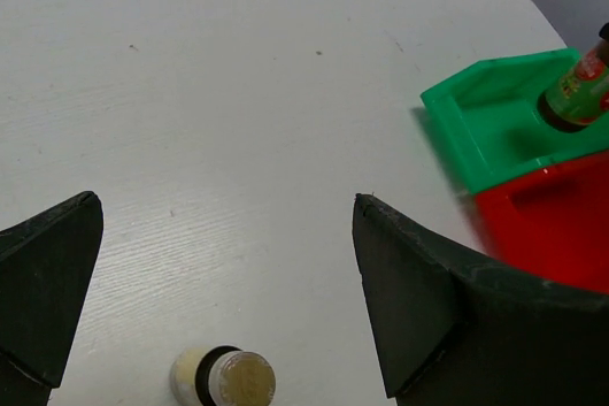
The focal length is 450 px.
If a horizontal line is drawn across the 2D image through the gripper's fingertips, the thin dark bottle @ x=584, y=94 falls above it.
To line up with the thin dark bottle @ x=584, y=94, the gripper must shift right.
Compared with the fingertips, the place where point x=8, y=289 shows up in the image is lower.
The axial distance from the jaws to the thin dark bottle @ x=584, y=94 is 22.7 cm.
